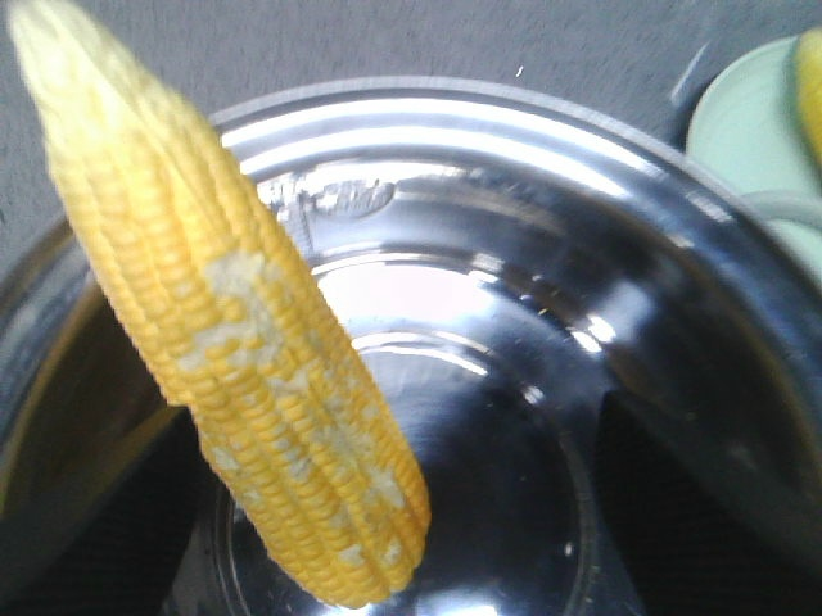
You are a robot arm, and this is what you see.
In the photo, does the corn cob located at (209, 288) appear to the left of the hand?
yes
